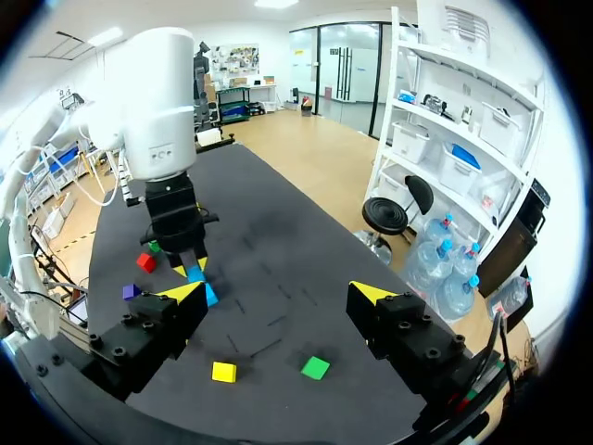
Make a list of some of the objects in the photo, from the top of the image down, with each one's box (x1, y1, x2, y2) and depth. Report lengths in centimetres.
white plastic storage bin: [391, 121, 430, 163], 107.0 cm
white plastic storage bin: [378, 165, 413, 209], 133.8 cm
black round stool: [354, 197, 408, 265], 105.9 cm
large clear water bottle: [402, 239, 453, 299], 77.5 cm
red cube: [136, 253, 157, 273], 34.3 cm
blue block: [186, 265, 206, 283], 32.7 cm
blue block: [205, 283, 219, 307], 30.9 cm
purple cube: [122, 284, 142, 301], 28.5 cm
green cube: [301, 356, 330, 380], 22.6 cm
yellow cube: [212, 362, 236, 383], 20.5 cm

